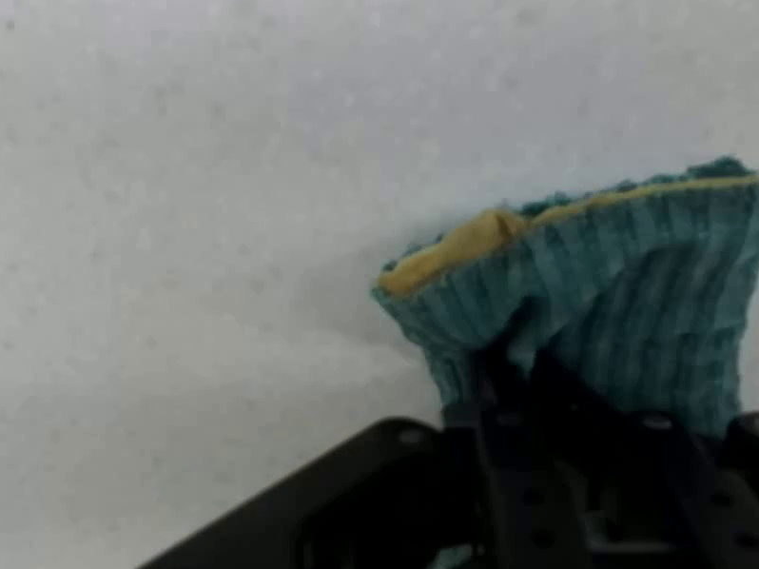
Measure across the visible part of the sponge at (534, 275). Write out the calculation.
True span ≈ 7.5 cm
Edges: (391, 259), (751, 300)
Span in the image = √((751 - 391)² + (300 - 259)²) = 362 px
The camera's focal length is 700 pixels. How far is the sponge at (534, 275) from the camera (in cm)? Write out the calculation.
Depth = focal length × true span / span in the image = 700 × 7.5 / 362 = 14.5 cm
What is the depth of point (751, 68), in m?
0.14
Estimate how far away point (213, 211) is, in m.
0.16
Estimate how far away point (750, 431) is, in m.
0.12
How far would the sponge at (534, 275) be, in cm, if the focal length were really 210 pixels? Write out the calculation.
Depth = focal length × true span / span in the image = 210 × 7.5 / 362 = 4.4 cm
